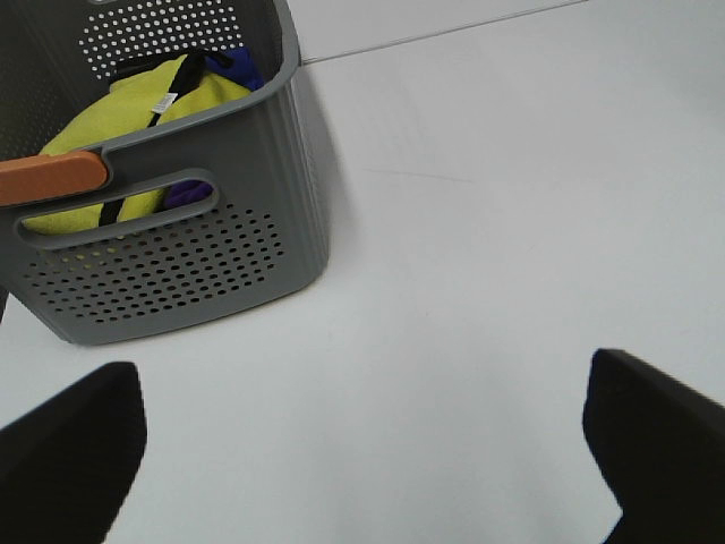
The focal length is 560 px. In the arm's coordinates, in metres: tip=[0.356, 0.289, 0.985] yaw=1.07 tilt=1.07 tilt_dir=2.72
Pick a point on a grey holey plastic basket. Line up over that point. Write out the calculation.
Grey holey plastic basket: pixel (171, 260)
Spot straight below the gripper: below the picture
Offset right in the picture ≈ -0.144 m
Offset up in the picture ≈ 0.178 m
Picture right, in the arm's axes = (cos(yaw), sin(yaw)) = (cos(1.07), sin(1.07)) = (0.480, 0.877)
Picture up, in the arm's axes = (-sin(yaw), cos(yaw)) = (-0.877, 0.480)
Move = offset right * picture right + offset up * picture up = -0.144 * (0.480, 0.877) + 0.178 * (-0.877, 0.480) = (-0.225, -0.041) m
Target = tip + move = (0.356, 0.289) + (-0.225, -0.041) = (0.131, 0.248) m
Distance to move = sqrt((-0.225)^2 + (-0.041)^2) = 0.229 m
Lined up before moving (within 0.02 m)? 0.229 >= 0.02, so no
